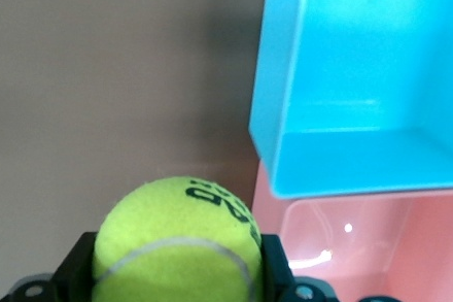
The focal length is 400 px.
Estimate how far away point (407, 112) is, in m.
0.455
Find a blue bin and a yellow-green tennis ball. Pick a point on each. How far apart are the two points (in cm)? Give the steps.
Blue bin: at (395, 79), depth ~ 43.3 cm
Yellow-green tennis ball: at (178, 261), depth ~ 12.5 cm
Offset across the image ~ 22.7 cm
Depth offset = 43.3 - 12.5 = 30.8 cm
Distance = sqrt(offset across the image**2 + depth offset**2) = sqrt(22.7**2 + 30.8**2) = 38.3 cm
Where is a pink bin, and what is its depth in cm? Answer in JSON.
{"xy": [405, 245], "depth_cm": 54.1}
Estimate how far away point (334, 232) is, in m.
0.510
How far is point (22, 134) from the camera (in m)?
0.370
